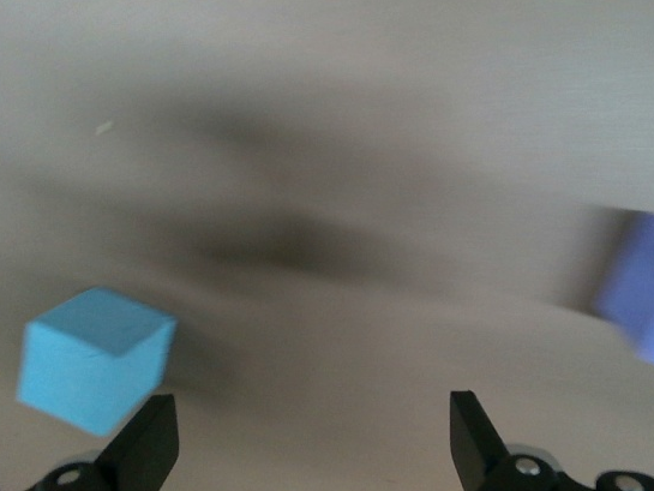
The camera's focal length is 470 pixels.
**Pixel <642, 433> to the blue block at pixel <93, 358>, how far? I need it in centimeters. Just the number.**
33.2

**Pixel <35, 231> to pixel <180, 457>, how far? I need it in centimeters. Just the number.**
19.9

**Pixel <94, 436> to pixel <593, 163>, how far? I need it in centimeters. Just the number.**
40.4

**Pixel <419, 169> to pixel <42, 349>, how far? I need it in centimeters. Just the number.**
24.5

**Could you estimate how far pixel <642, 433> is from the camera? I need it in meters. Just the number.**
0.276

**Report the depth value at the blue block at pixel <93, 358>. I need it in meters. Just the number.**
0.276

